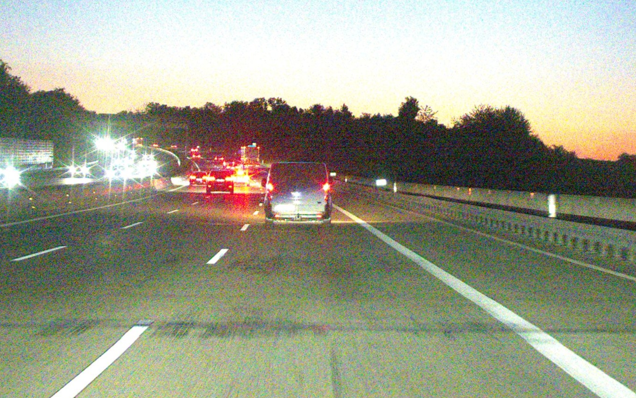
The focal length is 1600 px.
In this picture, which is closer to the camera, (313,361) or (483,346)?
(313,361)

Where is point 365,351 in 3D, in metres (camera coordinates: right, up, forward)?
(0.43, -1.37, 14.43)

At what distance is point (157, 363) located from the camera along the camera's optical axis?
43.7 ft

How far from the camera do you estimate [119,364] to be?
43.3 feet

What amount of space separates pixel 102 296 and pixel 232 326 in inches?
165

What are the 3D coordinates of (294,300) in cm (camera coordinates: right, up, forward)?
(-29, -127, 2020)

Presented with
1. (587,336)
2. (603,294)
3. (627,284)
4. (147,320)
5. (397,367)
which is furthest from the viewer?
(627,284)

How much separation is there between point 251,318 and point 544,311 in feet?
12.1

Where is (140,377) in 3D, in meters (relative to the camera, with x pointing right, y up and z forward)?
(-1.39, -1.39, 12.56)

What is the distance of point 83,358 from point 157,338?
173cm

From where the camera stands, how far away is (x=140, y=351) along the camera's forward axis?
46.7 ft

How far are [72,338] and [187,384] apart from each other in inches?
132

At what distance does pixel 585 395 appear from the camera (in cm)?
1167

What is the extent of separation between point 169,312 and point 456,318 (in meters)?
3.21

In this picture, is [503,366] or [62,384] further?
[503,366]

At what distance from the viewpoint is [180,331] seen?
626 inches

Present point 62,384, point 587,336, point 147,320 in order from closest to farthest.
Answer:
point 62,384
point 587,336
point 147,320

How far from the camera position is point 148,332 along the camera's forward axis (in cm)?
1575

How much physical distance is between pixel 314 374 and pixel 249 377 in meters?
0.55

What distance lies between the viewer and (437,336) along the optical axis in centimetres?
1577

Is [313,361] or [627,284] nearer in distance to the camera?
[313,361]

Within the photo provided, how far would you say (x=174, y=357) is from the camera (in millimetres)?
13800

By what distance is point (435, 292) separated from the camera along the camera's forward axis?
22.1 meters
